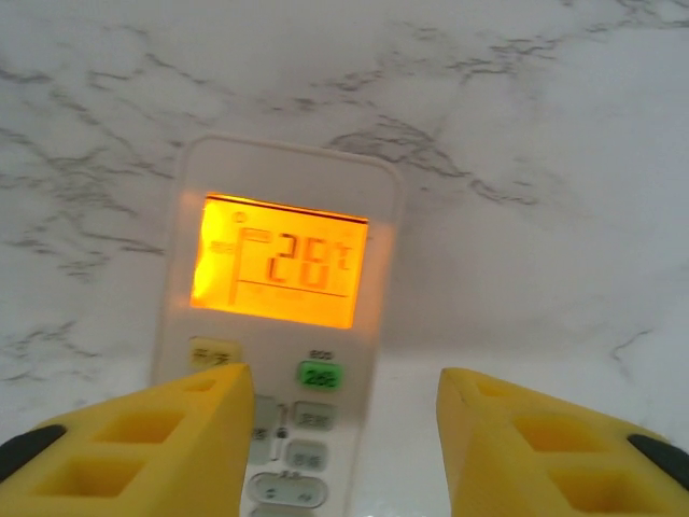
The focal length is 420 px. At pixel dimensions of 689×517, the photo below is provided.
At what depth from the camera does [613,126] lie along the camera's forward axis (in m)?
0.120

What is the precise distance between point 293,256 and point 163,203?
4.2cm

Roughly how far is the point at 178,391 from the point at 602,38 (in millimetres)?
142

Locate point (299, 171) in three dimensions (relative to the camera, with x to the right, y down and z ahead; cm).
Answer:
(-1.0, -2.1, 10.2)

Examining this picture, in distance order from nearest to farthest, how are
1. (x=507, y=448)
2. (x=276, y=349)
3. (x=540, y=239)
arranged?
(x=507, y=448) → (x=276, y=349) → (x=540, y=239)

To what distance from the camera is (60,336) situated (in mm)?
114

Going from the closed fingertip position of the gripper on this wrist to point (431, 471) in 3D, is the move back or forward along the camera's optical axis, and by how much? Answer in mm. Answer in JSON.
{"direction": "forward", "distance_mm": 27}

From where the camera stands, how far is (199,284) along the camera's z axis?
3.90 inches

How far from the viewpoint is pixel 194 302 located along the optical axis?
0.099 meters

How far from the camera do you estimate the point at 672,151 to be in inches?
4.79

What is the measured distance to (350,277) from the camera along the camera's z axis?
101 millimetres

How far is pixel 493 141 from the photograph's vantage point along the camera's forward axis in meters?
0.119

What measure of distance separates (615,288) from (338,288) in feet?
0.275

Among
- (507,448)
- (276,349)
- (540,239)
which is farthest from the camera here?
(540,239)

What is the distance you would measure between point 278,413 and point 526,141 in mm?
99

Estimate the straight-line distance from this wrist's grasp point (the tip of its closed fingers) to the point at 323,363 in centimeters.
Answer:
0.9

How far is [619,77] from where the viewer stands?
12.0 cm

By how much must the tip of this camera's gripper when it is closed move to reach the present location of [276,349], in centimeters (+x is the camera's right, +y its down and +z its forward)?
(-1.7, -0.8, 0.4)

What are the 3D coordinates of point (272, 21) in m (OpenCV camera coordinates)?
(-0.019, -0.064, 0.113)

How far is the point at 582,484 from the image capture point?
58 millimetres

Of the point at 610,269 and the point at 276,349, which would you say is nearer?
the point at 276,349

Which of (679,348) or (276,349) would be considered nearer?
(276,349)

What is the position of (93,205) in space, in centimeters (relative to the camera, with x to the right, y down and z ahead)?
(-6.7, -1.4, 11.3)

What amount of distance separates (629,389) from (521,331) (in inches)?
1.50

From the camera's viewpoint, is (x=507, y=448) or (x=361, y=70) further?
(x=361, y=70)

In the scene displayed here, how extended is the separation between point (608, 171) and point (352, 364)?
9.2 cm

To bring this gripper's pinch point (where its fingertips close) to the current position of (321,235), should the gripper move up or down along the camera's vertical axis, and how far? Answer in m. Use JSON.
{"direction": "up", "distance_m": 0.035}
